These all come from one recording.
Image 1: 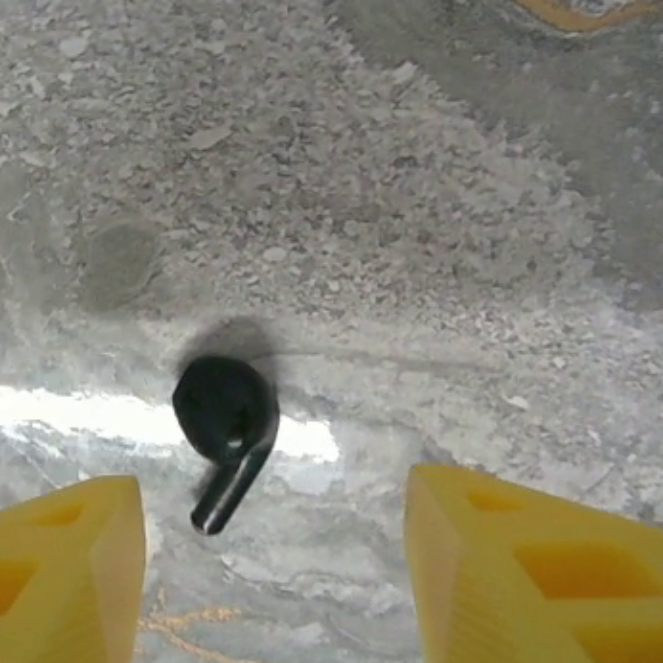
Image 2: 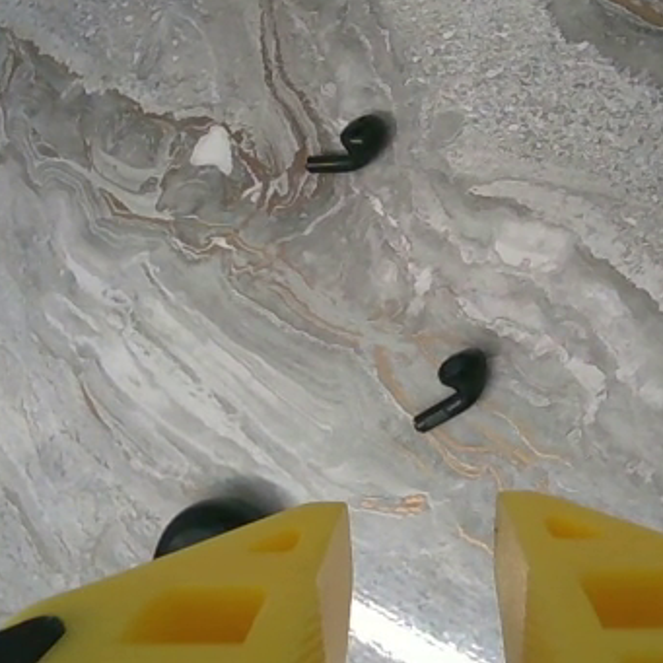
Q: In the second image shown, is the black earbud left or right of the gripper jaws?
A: right
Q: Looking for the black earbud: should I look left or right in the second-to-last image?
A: left
